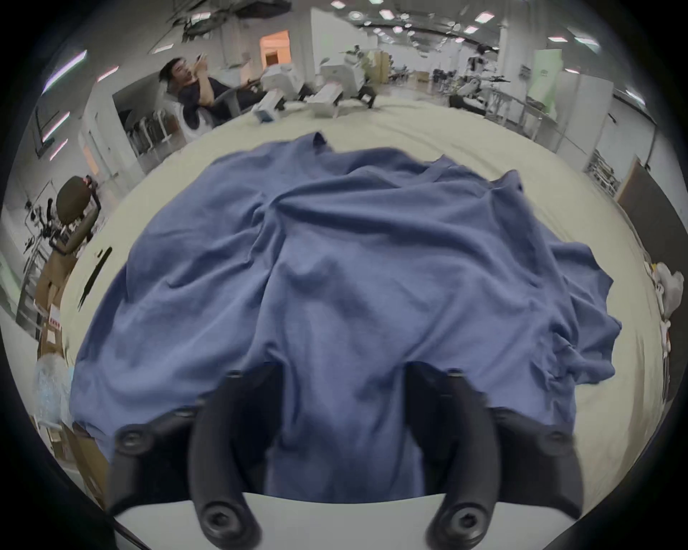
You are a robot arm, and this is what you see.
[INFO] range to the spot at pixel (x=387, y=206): 0.20 m
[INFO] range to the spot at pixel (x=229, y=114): 0.87 m
